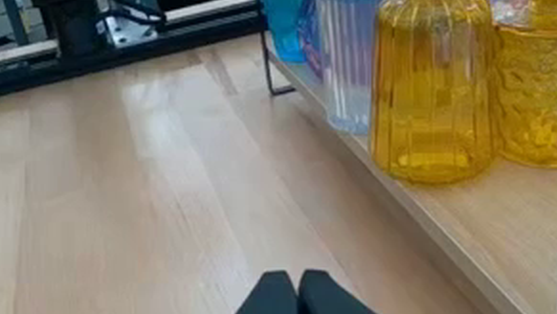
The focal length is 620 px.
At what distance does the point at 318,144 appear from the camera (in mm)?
485

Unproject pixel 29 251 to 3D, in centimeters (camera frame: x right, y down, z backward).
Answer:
(-16.8, 6.4, -40.3)

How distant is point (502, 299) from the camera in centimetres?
25.7

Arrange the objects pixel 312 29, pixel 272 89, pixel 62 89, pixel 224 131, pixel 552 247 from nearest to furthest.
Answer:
pixel 552 247
pixel 312 29
pixel 224 131
pixel 272 89
pixel 62 89

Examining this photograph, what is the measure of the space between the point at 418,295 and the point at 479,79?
113mm

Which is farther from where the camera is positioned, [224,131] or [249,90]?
[249,90]

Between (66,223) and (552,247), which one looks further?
(66,223)

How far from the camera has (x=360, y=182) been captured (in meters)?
0.426

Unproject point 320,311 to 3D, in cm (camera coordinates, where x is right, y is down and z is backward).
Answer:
(0.6, 2.1, -8.5)

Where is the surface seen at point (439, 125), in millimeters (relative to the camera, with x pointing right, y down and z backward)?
(81, -15, -324)

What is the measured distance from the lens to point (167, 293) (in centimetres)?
34.8

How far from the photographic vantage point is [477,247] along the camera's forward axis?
11.15 inches

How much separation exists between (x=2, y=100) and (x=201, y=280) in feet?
1.443

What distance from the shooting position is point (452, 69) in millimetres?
311

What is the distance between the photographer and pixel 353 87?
1.259ft

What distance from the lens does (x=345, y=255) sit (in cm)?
35.9

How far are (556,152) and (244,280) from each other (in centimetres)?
17.8

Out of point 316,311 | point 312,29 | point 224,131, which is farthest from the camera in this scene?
point 224,131

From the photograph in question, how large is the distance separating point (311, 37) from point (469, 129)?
0.548ft

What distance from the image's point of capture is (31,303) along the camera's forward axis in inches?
13.99

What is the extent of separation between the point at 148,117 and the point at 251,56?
154mm

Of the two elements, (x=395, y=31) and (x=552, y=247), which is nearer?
(x=552, y=247)

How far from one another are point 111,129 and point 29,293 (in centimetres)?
23.1
